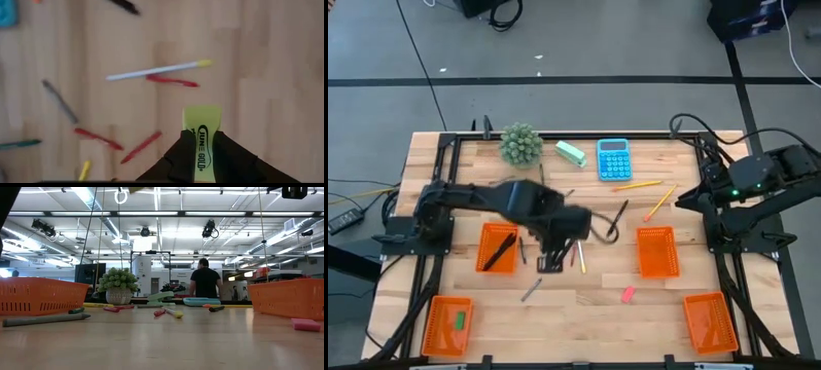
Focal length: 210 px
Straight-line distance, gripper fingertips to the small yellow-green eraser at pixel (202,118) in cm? 1.6 centimetres
